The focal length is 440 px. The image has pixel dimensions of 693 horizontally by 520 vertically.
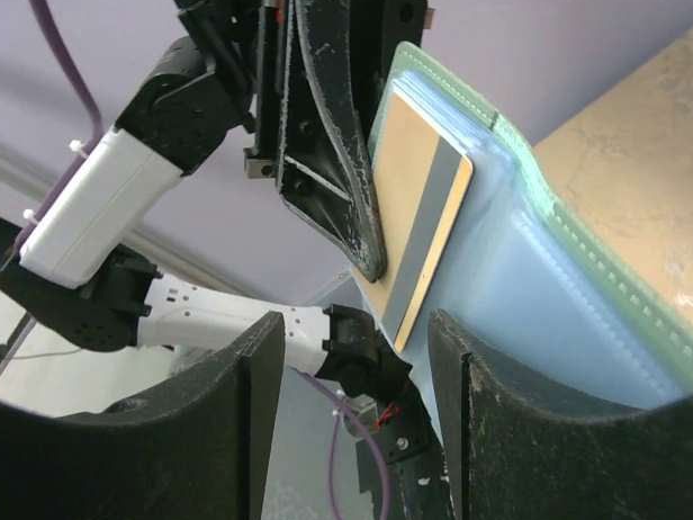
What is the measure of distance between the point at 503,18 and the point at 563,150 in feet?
0.618

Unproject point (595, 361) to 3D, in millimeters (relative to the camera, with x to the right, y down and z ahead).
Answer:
(58, 24, 101)

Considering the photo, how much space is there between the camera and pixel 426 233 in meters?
0.151

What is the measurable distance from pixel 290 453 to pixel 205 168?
45.6 cm

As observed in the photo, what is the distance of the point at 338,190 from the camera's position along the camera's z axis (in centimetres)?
19.8

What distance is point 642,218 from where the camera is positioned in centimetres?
46.1

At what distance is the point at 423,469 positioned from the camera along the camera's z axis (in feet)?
1.604

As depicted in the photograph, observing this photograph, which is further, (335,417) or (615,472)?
(335,417)

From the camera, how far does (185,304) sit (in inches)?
17.47

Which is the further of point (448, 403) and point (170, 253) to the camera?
point (170, 253)

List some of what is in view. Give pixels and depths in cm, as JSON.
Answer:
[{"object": "tan card", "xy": [408, 208], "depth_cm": 15.9}]

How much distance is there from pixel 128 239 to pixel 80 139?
0.168 meters

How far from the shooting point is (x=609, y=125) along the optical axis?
1.838 feet

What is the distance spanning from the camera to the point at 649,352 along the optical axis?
9.1 cm

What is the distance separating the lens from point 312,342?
475 millimetres

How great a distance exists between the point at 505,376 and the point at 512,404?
0.018 metres

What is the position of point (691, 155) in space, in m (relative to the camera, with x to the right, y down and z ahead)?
(0.368, -0.111, 0.458)

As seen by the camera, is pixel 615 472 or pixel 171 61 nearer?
pixel 615 472
